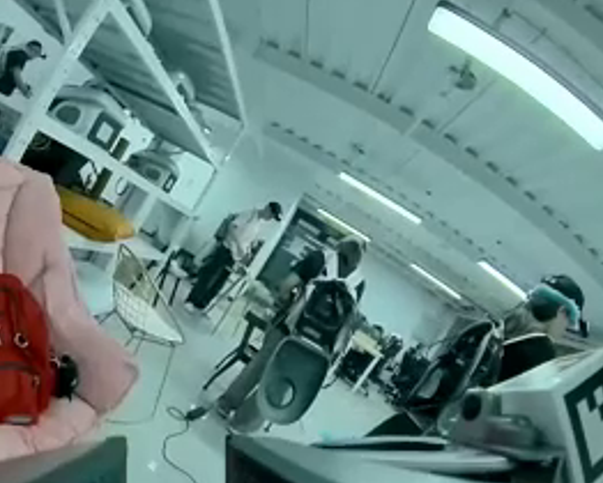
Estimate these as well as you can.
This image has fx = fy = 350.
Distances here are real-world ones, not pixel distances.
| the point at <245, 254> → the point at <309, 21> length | 2.6 m. |
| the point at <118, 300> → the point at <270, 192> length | 3.7 m. |
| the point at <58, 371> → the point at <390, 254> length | 5.4 m. |
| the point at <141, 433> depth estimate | 1.4 m. |
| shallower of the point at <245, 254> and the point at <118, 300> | The point at <118, 300>. |
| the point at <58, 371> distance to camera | 0.6 m. |
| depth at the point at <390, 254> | 5.7 m. |
